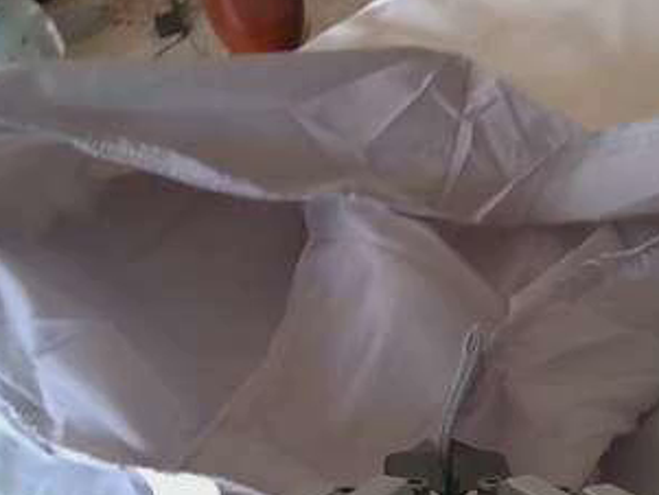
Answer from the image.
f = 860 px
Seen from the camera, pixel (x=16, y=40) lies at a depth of 228.5 centimetres.
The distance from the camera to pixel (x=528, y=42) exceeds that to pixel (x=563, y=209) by 21.8 centimetres.
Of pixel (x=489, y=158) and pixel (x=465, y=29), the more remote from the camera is pixel (x=465, y=29).
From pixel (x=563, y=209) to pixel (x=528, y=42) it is 25.1 centimetres.
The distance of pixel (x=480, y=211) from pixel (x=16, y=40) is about 217.8 centimetres.
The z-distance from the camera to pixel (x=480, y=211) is 35.6 centimetres.
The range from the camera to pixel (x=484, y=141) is 37.6 centimetres.
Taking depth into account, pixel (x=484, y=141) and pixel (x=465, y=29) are 24.7 centimetres apart.
